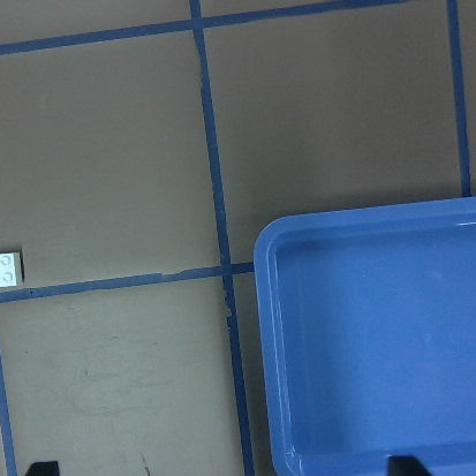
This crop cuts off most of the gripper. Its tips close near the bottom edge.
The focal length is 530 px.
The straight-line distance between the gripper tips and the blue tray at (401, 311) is 423 mm.
